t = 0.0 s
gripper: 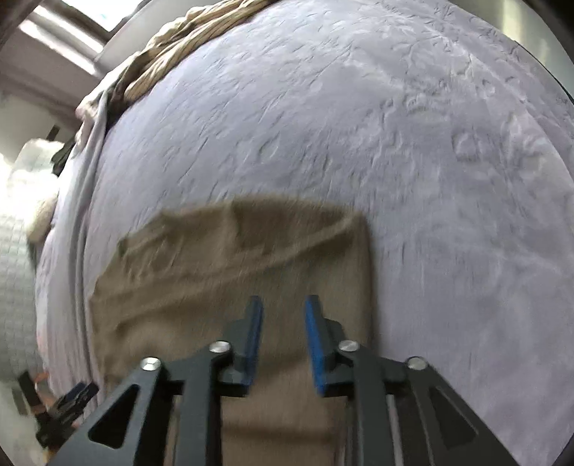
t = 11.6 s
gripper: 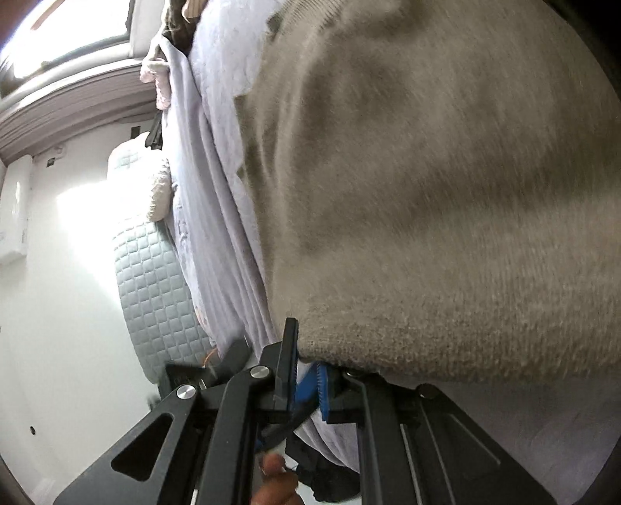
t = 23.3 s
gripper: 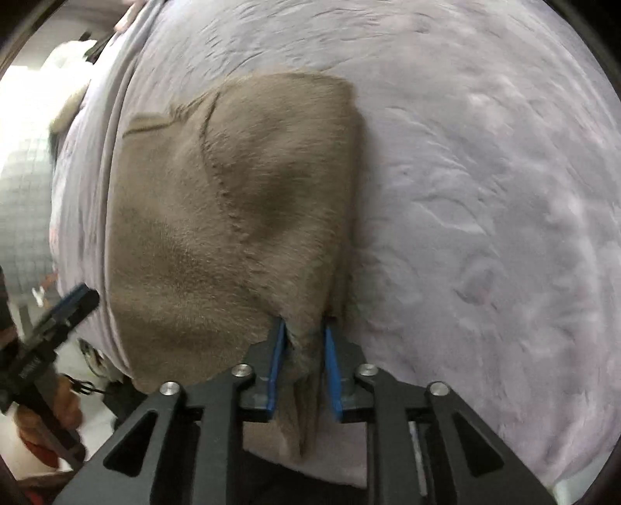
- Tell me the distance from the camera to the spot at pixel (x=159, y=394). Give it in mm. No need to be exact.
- 62 mm.
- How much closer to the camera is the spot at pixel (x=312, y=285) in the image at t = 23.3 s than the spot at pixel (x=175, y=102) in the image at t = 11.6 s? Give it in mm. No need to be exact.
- 370 mm.
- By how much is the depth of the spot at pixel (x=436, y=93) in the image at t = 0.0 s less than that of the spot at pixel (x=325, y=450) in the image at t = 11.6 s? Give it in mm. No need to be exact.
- 140 mm.
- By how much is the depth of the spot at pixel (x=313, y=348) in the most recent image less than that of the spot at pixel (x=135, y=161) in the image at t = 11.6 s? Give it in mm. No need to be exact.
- 1040 mm.
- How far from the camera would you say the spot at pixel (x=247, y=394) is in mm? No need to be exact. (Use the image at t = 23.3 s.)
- 71 mm.
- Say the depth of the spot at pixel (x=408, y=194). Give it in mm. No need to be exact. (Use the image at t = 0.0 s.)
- 145 mm.
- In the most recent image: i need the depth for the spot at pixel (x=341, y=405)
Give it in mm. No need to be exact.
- 67 mm.
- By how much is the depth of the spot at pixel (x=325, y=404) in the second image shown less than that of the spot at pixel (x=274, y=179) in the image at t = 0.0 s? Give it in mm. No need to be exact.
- 131 mm.
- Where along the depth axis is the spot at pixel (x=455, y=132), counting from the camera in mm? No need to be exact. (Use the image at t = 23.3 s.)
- 102 mm.
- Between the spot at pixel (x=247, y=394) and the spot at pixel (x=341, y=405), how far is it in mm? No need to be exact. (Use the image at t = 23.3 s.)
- 32 mm.
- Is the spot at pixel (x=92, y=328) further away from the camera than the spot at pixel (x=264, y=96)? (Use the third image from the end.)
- Yes.
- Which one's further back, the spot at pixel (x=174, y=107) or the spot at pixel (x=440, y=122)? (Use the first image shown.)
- The spot at pixel (x=174, y=107).
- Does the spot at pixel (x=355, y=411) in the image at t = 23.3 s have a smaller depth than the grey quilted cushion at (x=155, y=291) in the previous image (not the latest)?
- Yes.
